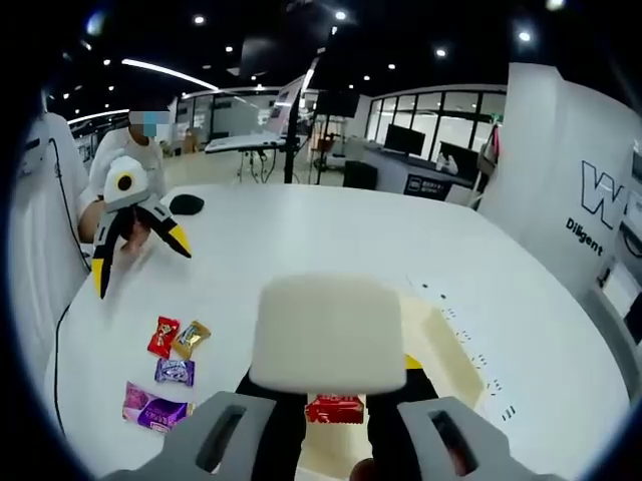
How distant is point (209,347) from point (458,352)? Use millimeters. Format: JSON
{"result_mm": 254}
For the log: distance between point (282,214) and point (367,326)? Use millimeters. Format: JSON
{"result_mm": 417}
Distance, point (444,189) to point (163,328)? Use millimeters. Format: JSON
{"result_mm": 2494}
